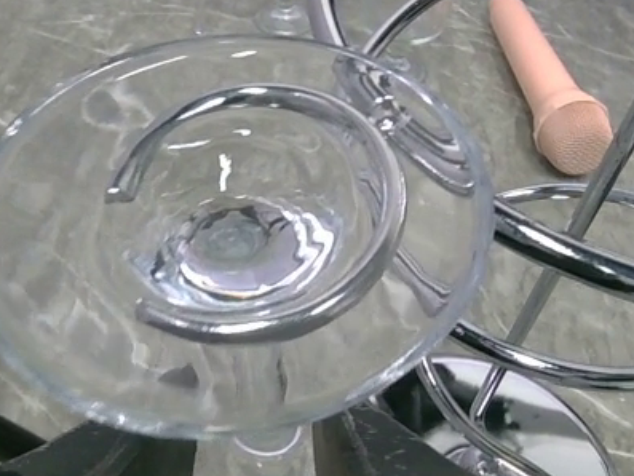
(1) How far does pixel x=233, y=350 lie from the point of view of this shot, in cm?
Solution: 7.8
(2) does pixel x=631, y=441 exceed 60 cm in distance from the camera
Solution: no
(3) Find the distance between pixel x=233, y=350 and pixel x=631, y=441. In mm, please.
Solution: 309
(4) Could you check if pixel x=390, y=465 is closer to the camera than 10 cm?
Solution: yes
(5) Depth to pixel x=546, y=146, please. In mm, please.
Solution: 449
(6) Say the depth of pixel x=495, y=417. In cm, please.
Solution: 30.3
